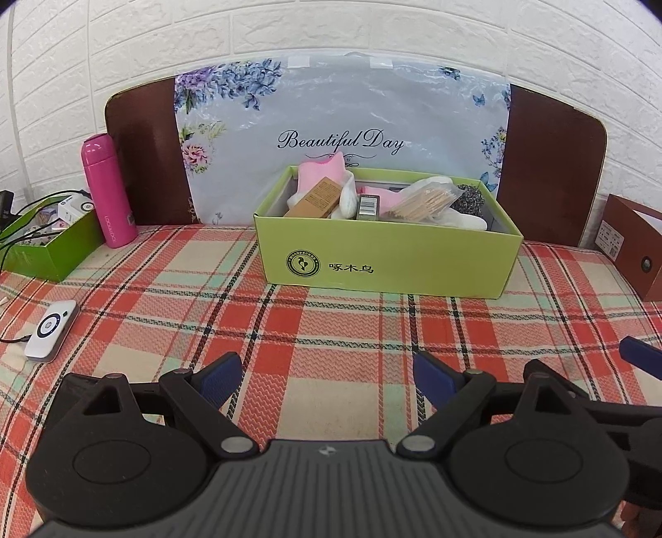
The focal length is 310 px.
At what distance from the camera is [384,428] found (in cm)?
21.0

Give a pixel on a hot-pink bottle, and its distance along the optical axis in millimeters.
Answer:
[108,190], 386 millimeters

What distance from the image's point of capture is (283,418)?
22.0 cm

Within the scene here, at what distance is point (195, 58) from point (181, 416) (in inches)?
18.64

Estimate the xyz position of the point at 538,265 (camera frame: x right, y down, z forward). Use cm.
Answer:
(30.1, -2.1, 36.1)

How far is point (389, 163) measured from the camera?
0.39 metres

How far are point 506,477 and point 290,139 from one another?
1.385 ft

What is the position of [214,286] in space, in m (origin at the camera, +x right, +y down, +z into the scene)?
(-0.129, 0.007, 0.339)

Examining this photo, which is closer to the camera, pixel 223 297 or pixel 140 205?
pixel 223 297

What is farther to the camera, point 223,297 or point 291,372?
point 223,297

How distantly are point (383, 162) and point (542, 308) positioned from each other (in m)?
0.28

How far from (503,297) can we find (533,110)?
0.899 ft

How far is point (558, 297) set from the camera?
315 millimetres

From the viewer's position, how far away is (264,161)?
16.07 inches

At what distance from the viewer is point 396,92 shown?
1.094ft

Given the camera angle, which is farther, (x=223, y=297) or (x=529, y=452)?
(x=223, y=297)

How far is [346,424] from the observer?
21.5cm

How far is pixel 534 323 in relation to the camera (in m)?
0.29

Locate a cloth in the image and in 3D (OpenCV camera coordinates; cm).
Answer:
[331,331], at (0.5, 4.9, 29.0)
